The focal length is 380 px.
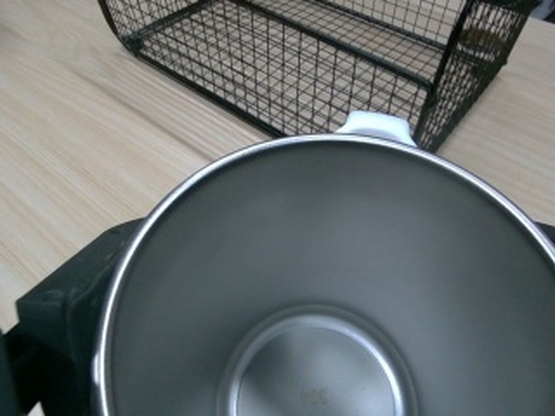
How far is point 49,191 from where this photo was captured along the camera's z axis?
282 mm

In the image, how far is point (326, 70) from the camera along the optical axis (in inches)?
14.07

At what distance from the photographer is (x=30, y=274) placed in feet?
0.793

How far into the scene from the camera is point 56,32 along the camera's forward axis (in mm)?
415

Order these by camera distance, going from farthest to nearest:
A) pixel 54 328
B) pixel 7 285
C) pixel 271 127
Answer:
pixel 271 127 > pixel 7 285 > pixel 54 328

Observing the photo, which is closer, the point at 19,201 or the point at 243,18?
the point at 19,201

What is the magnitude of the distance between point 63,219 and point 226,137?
0.132 meters

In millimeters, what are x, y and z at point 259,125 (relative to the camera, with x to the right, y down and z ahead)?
(-14, -67, 310)

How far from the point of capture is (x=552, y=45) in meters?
0.381

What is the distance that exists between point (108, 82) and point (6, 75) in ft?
0.332

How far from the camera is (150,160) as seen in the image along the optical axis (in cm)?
29.7

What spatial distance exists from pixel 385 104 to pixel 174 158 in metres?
0.184

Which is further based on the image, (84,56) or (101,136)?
(84,56)

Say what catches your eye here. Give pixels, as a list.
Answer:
- basket (311,59)

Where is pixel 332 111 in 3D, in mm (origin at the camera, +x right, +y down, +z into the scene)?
(47, -82, 320)

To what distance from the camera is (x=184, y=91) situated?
0.348 m

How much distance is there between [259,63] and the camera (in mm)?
367

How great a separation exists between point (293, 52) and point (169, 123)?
147 mm
